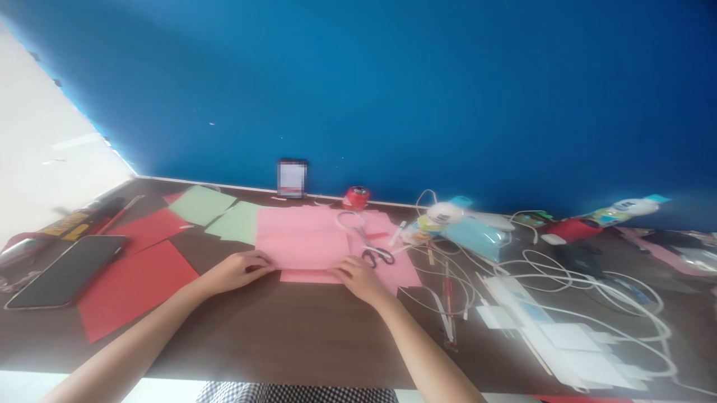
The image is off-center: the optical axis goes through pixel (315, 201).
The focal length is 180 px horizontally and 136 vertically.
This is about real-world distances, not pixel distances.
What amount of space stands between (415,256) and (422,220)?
125 mm

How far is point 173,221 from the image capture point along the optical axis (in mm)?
432

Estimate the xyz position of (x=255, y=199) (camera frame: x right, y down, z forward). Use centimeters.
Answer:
(-17.9, -0.6, 53.6)

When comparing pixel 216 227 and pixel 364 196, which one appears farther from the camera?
pixel 364 196

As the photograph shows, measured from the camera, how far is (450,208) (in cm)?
35.5

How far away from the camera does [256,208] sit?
50.3 cm

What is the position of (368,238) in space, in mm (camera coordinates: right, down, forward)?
(135, 126, 457)

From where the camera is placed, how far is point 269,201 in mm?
540

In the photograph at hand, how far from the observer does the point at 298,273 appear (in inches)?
14.23

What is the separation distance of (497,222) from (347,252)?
52.2 centimetres

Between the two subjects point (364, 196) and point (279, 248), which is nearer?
point (279, 248)

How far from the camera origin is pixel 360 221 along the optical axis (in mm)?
505

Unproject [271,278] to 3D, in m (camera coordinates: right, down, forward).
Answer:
(-0.087, 0.204, 0.355)

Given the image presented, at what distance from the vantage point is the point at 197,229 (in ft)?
1.405

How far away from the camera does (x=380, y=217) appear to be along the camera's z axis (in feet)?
1.765

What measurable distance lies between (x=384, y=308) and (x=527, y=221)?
0.652 meters

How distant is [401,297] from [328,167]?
795 mm

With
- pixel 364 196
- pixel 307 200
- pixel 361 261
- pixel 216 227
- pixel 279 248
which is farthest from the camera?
pixel 307 200

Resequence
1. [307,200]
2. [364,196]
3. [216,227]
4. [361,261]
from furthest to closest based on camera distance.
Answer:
[307,200]
[364,196]
[216,227]
[361,261]

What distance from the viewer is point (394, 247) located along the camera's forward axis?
1.461 ft

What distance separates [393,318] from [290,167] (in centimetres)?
48.4

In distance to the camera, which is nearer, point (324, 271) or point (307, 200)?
point (324, 271)

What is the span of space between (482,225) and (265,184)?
72.5cm
